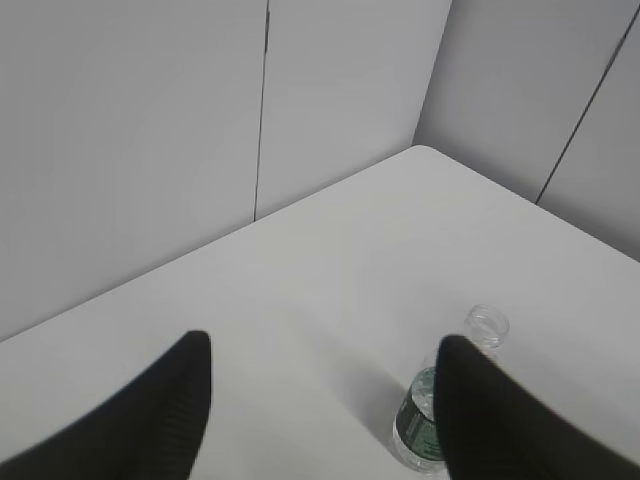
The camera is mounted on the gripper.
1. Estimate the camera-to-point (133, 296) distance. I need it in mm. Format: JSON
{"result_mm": 541}
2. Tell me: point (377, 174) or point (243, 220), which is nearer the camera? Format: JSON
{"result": "point (243, 220)"}
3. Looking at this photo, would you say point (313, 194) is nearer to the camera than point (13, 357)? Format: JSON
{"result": false}
